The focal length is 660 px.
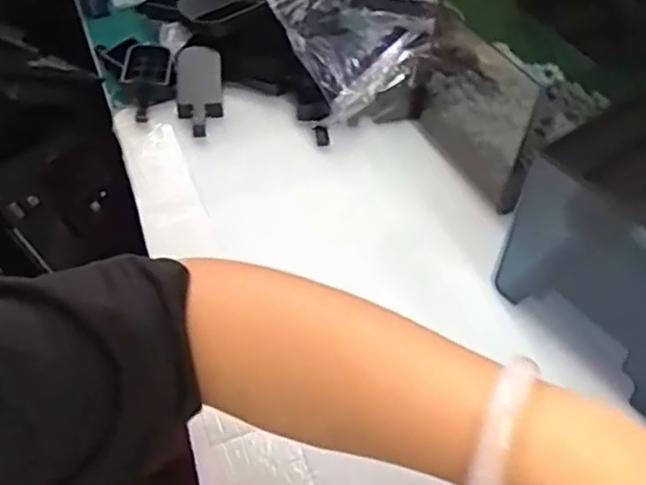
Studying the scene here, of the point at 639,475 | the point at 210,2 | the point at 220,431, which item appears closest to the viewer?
the point at 639,475

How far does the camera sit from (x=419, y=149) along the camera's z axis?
626 millimetres

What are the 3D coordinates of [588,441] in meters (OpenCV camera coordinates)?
(0.098, 0.073, 0.248)

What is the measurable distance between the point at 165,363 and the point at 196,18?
1.618ft

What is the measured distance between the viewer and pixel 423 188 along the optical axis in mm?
605

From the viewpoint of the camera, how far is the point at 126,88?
2.161 ft

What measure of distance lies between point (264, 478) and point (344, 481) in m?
0.05

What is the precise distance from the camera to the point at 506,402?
0.25 meters

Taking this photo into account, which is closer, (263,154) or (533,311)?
(533,311)

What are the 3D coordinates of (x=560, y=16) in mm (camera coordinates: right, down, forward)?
(241, -230, 664)

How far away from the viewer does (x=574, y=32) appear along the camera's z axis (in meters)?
0.68

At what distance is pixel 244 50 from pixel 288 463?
423 millimetres

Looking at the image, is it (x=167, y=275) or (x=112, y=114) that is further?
(x=112, y=114)

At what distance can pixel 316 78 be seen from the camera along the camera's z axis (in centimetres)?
62.4

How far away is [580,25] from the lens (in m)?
0.67

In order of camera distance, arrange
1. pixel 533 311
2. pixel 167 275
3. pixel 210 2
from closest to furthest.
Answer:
pixel 167 275 → pixel 533 311 → pixel 210 2

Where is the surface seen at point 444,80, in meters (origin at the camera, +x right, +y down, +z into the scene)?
(0.115, -0.153, 0.617)

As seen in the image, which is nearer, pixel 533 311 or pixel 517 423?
pixel 517 423

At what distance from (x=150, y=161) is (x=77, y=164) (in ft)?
0.25

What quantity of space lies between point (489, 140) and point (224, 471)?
33.6 cm

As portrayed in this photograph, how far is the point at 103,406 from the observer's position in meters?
0.26

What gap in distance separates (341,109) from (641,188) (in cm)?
29.7

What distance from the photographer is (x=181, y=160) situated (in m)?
0.60
